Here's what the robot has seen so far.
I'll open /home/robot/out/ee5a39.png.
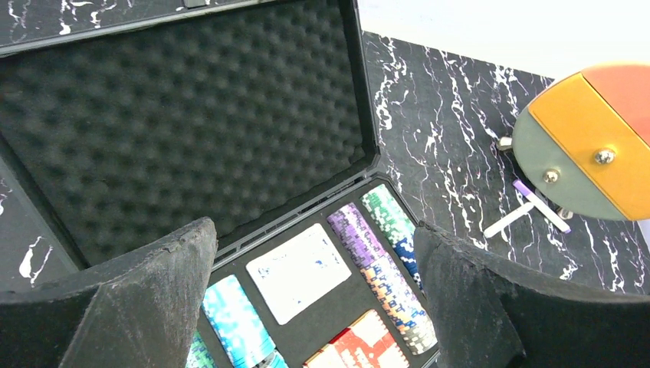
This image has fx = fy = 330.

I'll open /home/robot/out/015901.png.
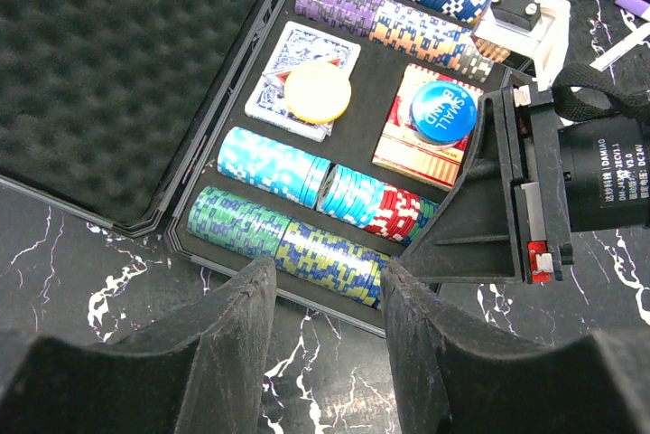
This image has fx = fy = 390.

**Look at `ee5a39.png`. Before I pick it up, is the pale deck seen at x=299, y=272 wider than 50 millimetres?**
Yes

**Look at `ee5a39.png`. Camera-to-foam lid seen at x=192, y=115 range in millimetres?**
296 millimetres

